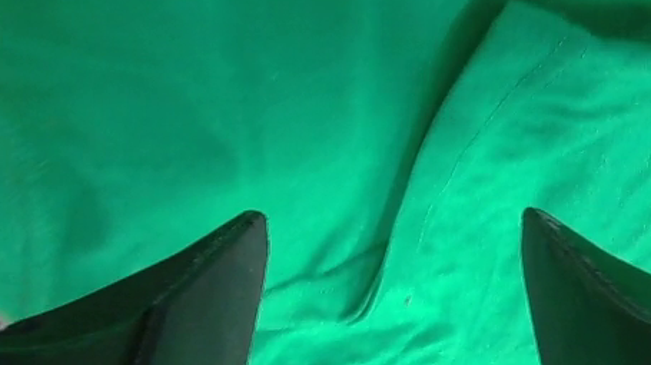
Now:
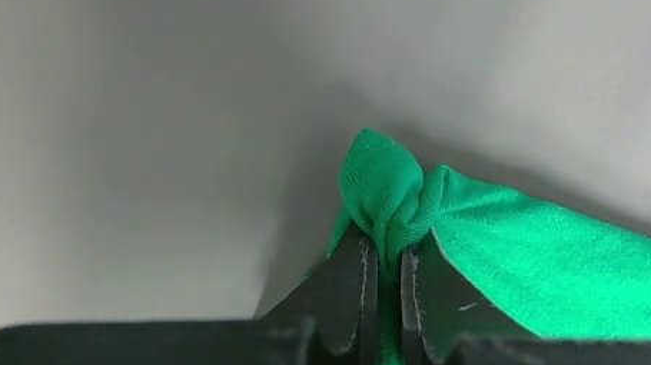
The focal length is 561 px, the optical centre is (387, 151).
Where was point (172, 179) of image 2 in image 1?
out of view
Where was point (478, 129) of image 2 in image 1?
out of view
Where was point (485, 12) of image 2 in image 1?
out of view
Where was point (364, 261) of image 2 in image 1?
on the gripper
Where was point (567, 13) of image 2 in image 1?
out of view
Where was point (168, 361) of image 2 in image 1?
on the gripper
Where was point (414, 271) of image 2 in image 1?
on the gripper
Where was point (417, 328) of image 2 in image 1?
on the gripper
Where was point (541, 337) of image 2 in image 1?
on the gripper
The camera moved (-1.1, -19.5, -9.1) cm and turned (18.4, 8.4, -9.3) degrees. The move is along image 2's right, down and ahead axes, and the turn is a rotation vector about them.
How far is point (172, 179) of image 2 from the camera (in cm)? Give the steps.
Match in image 1: out of view, so can't triangulate
Estimated depth ~ 13.4 cm
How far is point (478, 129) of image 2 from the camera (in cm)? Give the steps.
Match in image 1: out of view, so can't triangulate
Estimated depth ~ 14.5 cm
